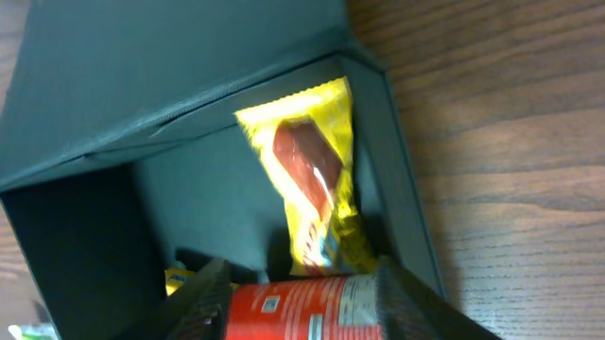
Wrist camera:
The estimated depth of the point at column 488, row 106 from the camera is 5.5 inches.
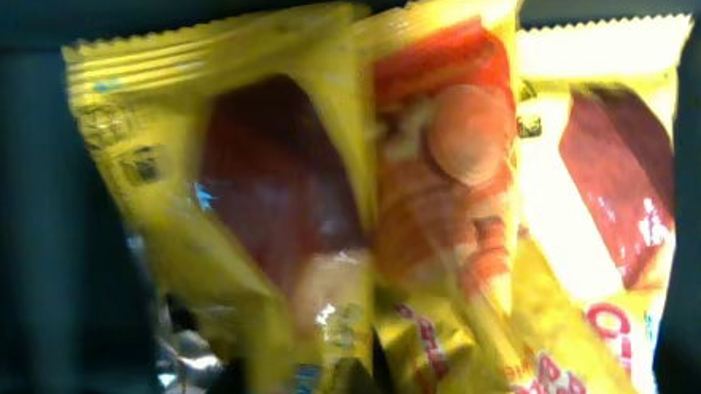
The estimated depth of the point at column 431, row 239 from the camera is 3.8 inches.
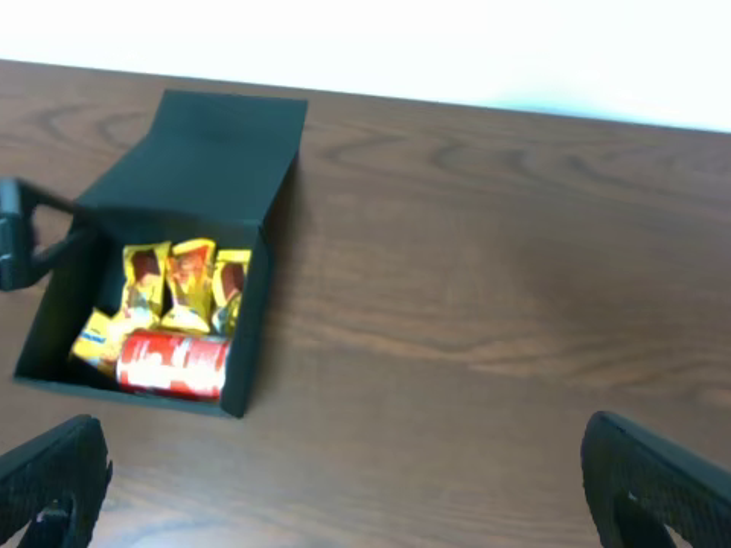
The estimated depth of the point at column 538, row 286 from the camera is 21.8 inches.
